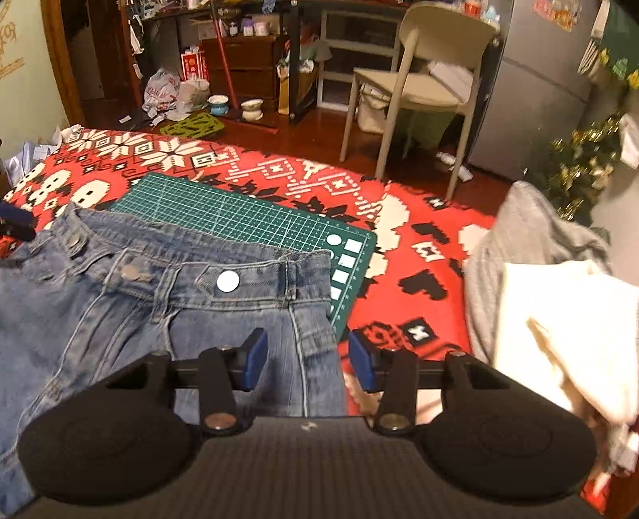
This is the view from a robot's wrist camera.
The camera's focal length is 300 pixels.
what is distance of the pale chair at pixel column 419, row 80 to the camera
Answer in millimeters. Return JSON.
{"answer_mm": 909}

How far is the spot at column 138, row 196 from where the picture was taken? Answer in millimeters. Return JSON.
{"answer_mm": 313}

In this picture, how far from the camera is the spot at column 519, row 396? Answer in millimeters. Return JSON.
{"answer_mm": 56}

I want to know how far the green cutting mat at pixel column 247, row 216 is from the pale chair at pixel column 419, row 80. Answer in millimeters. Return JSON.
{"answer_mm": 1016}

Estimate the distance between the camera and the round metal button at pixel column 228, row 281. Answer in millimeters. Return JSON.
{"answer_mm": 226}

I'd like to know the distance between the spot at column 537, row 363 and the round metal button at pixel column 228, row 281. Answer in millimeters. Return JSON.
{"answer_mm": 236}

Please compute the straight-line distance between the spot at column 519, row 396 and the spot at column 290, row 116. Answer in millimeters. Return JSON.
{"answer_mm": 1646}

